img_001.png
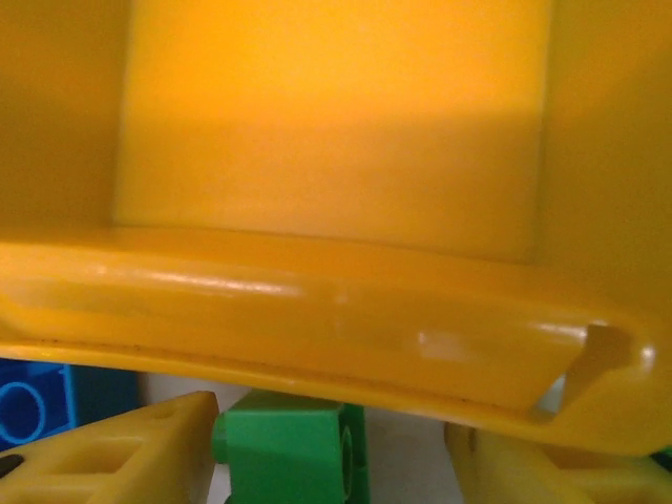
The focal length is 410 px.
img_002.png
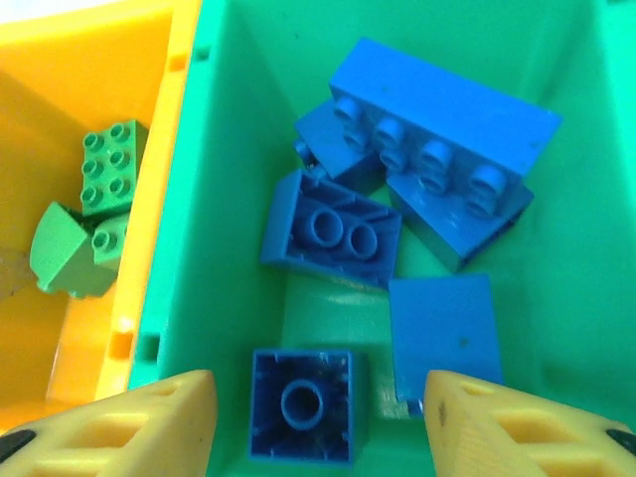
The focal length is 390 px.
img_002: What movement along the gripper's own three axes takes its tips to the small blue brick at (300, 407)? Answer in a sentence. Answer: The fingertips need to go 0.2 inches left, 1.1 inches down and 0.7 inches forward.
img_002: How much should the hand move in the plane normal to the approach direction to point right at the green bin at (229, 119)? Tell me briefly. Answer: Shift it 1.1 inches left and 2.1 inches up.
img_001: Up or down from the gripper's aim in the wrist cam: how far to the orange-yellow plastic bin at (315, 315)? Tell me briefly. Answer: Estimate: 1.7 inches up.
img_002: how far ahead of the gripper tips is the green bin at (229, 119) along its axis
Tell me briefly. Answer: The green bin at (229, 119) is 2.3 inches ahead.
